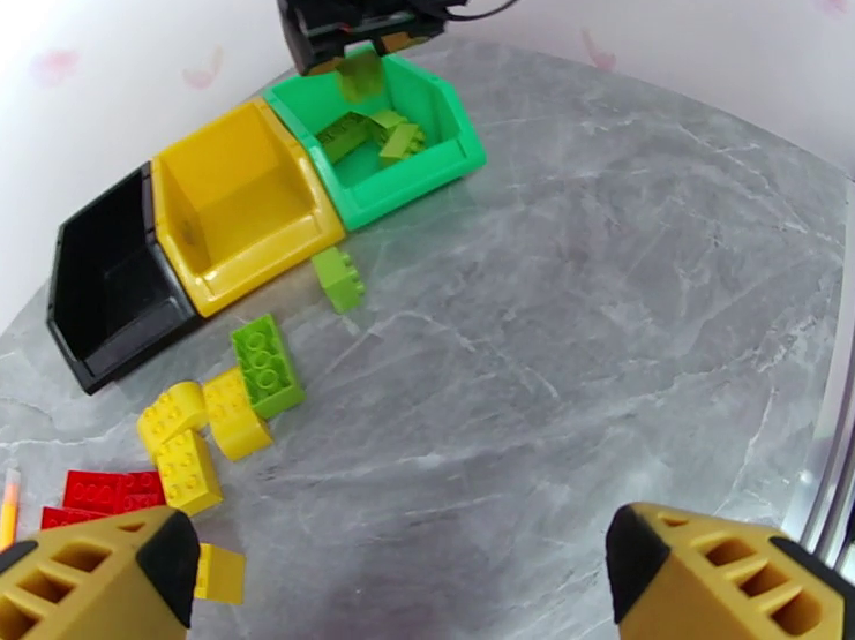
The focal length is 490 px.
When the black bin located at (121, 307) is moved to the yellow brick located at (220, 572), is the motion up or down in the image?
1. down
2. up
1

Left or right: which way does the black bin located at (121, 307) travel to reach the long green lego located at (271, 383) in this shot?
1. right
2. left
1

With respect to the camera, is the black bin located at (121, 307) moved farther or closer when it's brought to the yellow brick located at (220, 572)?
1. farther
2. closer
2

can you tell me if the long green lego located at (271, 383) is down or up from the yellow brick located at (220, 572) in the picture?
1. up
2. down
1

Which 3D move takes the long green lego located at (271, 383) to the yellow lego located at (239, 434), stated as camera left/right, up/down and forward/back distances?
1. 0.02m to the left; 0.03m down; 0.01m back
2. 0.02m to the left; 0.03m up; 0.01m back
1

Looking at the image, is the yellow brick located at (220, 572) to the left or to the right of the gripper's fingertips?
1. left
2. right
1

